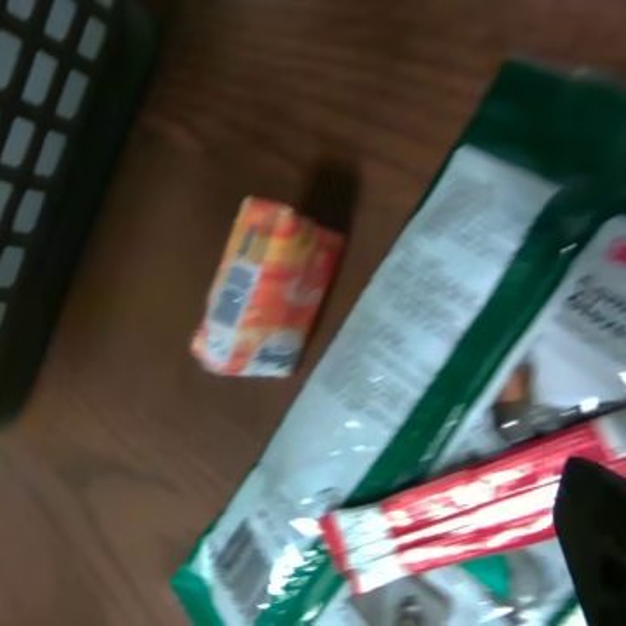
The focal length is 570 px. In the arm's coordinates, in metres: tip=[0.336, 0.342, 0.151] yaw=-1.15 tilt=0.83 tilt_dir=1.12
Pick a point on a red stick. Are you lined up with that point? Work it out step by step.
Red stick: pixel (505, 494)
Going straight down, the gripper lands at: (471, 463)
Offset right in the image ~ 0.010 m
Offset up in the image ~ -0.009 m
Image right, in the arm's axes = (cos(yaw), sin(yaw)) = (cos(-1.15), sin(-1.15)) = (0.408, -0.913)
Image up, in the arm's axes = (-sin(yaw), cos(yaw)) = (0.913, 0.408)
Move = offset right * image right + offset up * image up = 0.010 * (0.408, -0.913) + (-0.009) * (0.913, 0.408) = (-0.004, -0.013) m
New position = tip + move = (0.336, 0.342) + (-0.004, -0.013) = (0.332, 0.329) m
Length of the move = sqrt((-0.004)**2 + (-0.013)**2) = 0.014 m
Lined up (within 0.02 m)? 0.014 < 0.02, so yes
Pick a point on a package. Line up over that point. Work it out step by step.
Package: pixel (456, 296)
Going straight down, the gripper lands at: (471, 463)
Offset right in the image ~ -0.006 m
Offset up in the image ~ 0.063 m
Image right, in the arm's axes = (cos(yaw), sin(yaw)) = (cos(-1.15), sin(-1.15)) = (0.408, -0.913)
Image up, in the arm's axes = (-sin(yaw), cos(yaw)) = (0.913, 0.408)
Move = offset right * image right + offset up * image up = -0.006 * (0.408, -0.913) + 0.063 * (0.913, 0.408) = (0.055, 0.031) m
New position = tip + move = (0.336, 0.342) + (0.055, 0.031) = (0.391, 0.373) m
Length of the move = sqrt(0.055**2 + 0.031**2) = 0.063 m
Lined up to begin with (within 0.02 m)? 0.063 >= 0.02, so no
